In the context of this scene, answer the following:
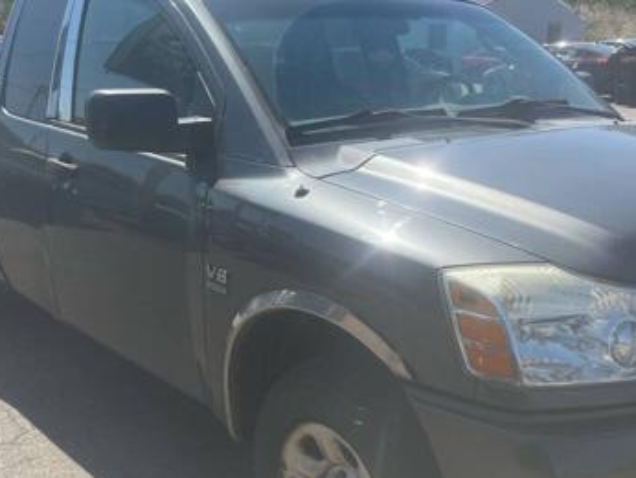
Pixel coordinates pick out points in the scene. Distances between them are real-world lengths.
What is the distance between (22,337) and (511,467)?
3986 mm

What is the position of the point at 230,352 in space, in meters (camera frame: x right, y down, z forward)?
(-0.27, 0.35, 2.91)

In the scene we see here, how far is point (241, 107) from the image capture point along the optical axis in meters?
3.02

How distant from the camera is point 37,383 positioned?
4.76 m

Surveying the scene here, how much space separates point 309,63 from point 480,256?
126 centimetres

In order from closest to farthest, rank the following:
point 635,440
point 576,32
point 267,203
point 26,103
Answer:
point 635,440
point 267,203
point 26,103
point 576,32

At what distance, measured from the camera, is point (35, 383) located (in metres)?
4.76

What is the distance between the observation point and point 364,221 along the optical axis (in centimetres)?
248

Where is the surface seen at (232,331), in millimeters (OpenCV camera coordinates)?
(-257, 281, 2874)

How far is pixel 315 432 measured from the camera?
2.64 metres

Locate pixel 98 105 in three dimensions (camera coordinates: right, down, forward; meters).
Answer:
(-0.65, -0.39, 2.90)

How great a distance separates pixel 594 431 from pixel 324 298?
788 millimetres

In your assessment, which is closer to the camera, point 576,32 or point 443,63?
point 443,63

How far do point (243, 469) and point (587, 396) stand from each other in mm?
2057

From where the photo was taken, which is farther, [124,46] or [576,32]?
[576,32]

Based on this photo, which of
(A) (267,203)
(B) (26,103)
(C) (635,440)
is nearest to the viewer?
(C) (635,440)

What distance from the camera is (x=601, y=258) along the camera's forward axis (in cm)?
218

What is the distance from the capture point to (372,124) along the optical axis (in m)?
3.10

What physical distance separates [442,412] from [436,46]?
6.13 feet

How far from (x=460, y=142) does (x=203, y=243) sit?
2.82 ft

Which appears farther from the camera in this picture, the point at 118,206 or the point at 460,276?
the point at 118,206

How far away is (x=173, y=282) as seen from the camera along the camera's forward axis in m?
3.18

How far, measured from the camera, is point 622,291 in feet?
7.06
